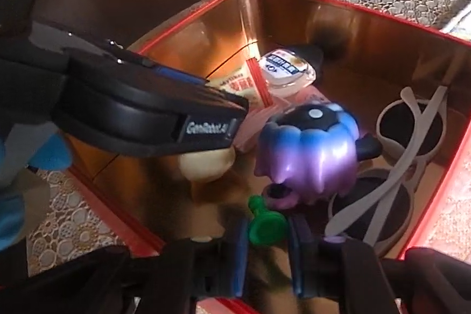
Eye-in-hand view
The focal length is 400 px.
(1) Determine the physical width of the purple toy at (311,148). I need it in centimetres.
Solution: 5.3 cm.
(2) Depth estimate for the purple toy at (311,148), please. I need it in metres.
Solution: 0.178 m.
